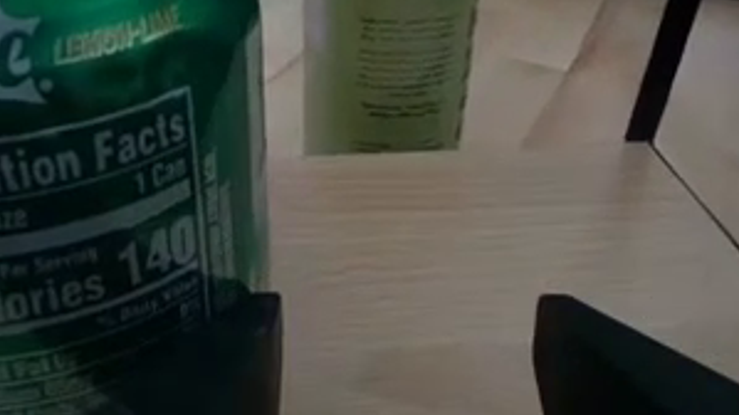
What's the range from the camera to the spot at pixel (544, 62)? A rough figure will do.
~18 inches.
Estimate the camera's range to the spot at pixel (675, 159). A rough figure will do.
~15 inches.
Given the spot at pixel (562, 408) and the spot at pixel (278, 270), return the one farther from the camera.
The spot at pixel (278, 270).
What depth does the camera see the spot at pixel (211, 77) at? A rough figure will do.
~4 inches.
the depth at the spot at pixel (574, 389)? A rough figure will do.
~4 inches.
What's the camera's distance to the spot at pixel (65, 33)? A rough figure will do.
~3 inches.
